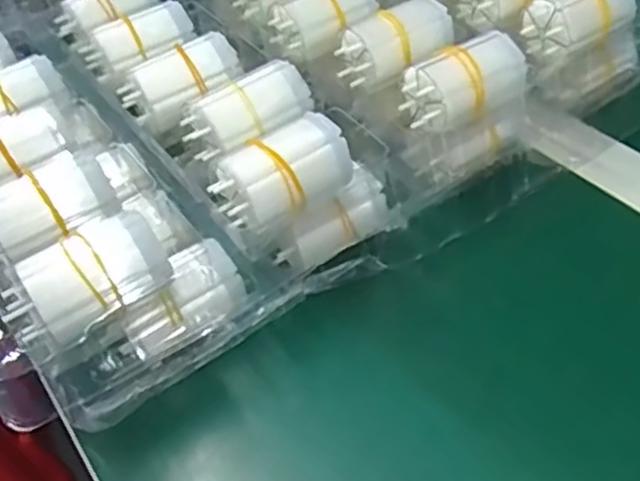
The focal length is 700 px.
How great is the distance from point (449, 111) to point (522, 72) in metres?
0.05

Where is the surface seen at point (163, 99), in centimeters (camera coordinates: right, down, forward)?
(-8.0, -7.2, 36.1)

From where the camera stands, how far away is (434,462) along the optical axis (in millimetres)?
283

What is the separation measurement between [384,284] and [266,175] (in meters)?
0.09

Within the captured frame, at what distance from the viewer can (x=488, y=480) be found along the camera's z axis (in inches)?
10.92

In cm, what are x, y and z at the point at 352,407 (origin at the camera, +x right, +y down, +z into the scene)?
(1.4, 7.3, 30.3)

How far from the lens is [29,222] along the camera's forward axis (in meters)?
0.29

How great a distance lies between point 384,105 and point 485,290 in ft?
0.38

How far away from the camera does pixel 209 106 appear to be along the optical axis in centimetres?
33.7

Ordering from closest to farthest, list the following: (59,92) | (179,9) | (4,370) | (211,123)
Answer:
(4,370), (211,123), (59,92), (179,9)

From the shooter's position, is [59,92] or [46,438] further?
[46,438]

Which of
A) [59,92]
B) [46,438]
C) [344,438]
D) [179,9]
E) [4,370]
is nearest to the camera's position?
[4,370]

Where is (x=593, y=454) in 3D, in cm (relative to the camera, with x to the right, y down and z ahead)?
(11.2, 8.8, 28.4)

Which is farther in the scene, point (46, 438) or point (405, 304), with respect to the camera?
point (46, 438)

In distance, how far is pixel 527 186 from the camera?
0.39 metres

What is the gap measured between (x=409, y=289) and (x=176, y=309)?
0.376 feet

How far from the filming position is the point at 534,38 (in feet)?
1.26

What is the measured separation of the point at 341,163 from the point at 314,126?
0.070ft

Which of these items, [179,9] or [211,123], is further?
[179,9]

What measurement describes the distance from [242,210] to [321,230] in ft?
0.16

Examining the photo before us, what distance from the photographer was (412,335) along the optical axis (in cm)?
32.8

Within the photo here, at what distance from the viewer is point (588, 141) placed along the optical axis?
15.81 inches

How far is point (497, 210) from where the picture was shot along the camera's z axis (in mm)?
376
